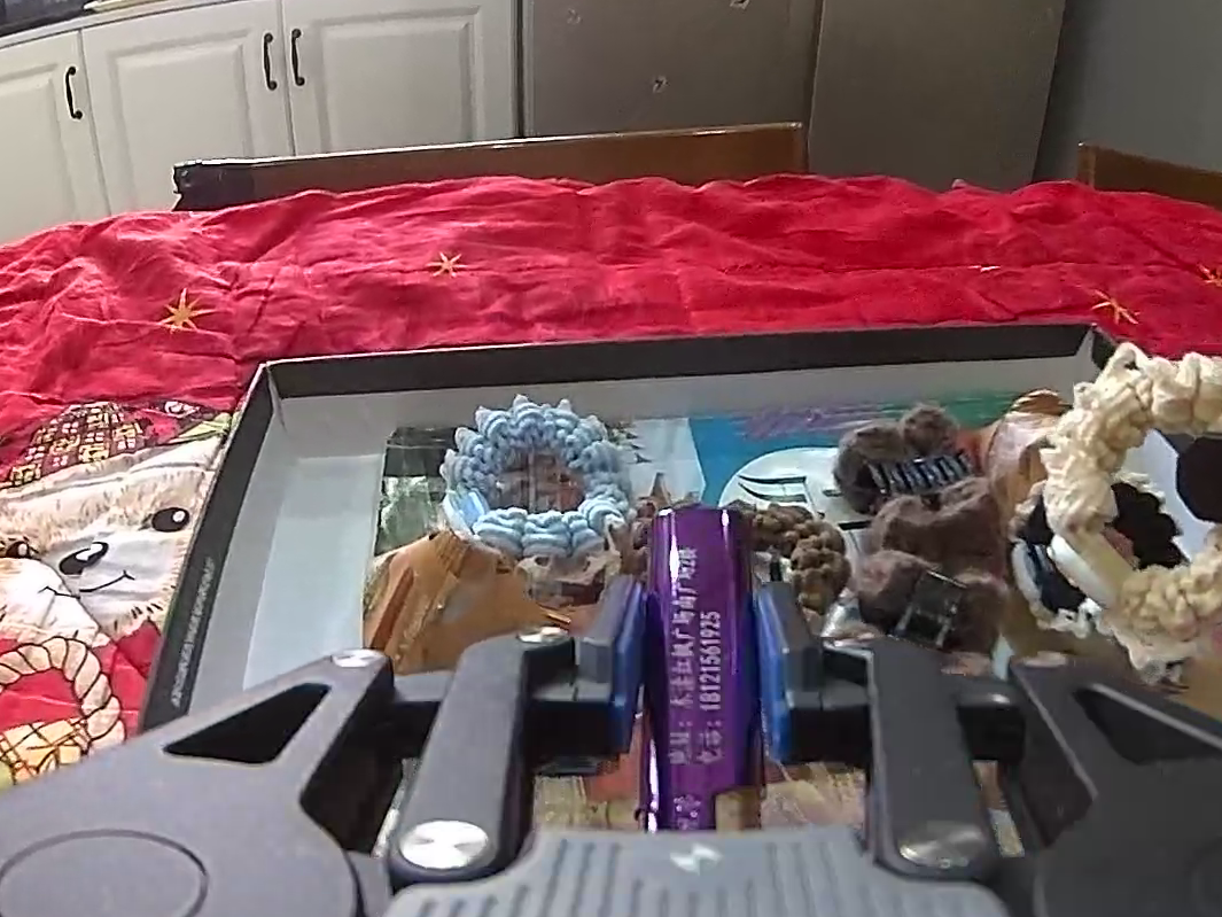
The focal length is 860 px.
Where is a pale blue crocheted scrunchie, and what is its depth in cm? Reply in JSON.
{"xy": [530, 486], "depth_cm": 25.6}
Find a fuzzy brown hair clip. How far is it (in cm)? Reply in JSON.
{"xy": [938, 549], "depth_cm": 23.3}
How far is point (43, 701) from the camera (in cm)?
18.4
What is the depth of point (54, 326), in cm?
33.2
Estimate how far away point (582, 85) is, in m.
1.254
